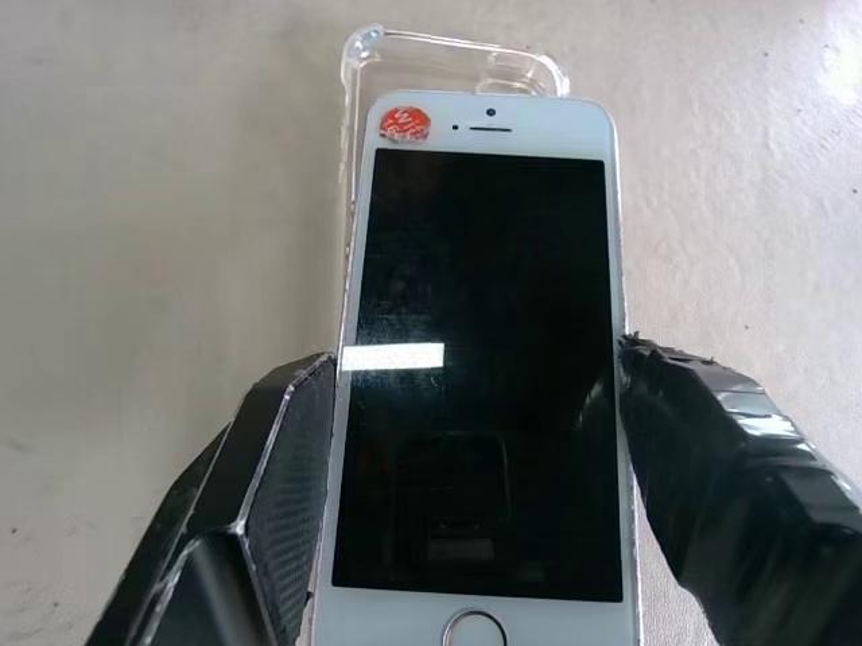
### In the image, to move the small red sticker to the white smartphone, is the direction down or up?
a. up
b. down
b

### If the robot picked up the white smartphone and carried it over to the home button, would it move up or down in the image?
a. down
b. up
a

### Is the small red sticker thinner than 3cm across?
a. Yes
b. No
a

